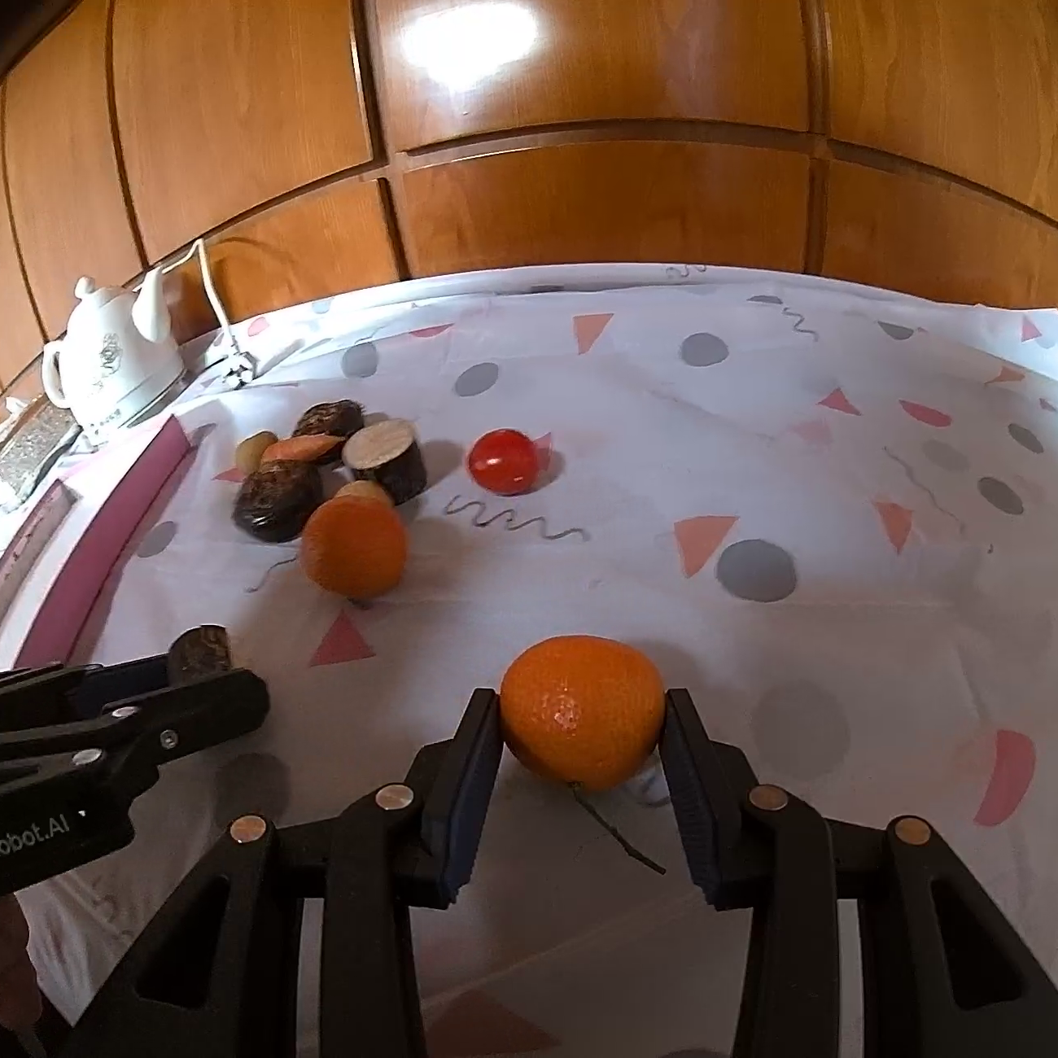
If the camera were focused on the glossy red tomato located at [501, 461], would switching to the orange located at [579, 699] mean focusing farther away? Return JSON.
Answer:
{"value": "no"}
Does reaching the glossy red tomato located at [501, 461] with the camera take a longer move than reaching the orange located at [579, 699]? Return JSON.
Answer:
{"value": "yes"}
